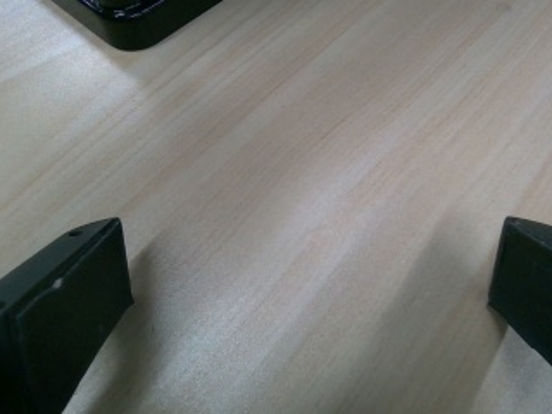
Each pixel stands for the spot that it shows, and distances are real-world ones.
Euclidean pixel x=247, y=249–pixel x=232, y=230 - 0.3 inches
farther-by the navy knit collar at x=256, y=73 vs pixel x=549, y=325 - not visible
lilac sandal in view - N
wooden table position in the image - x=295, y=145
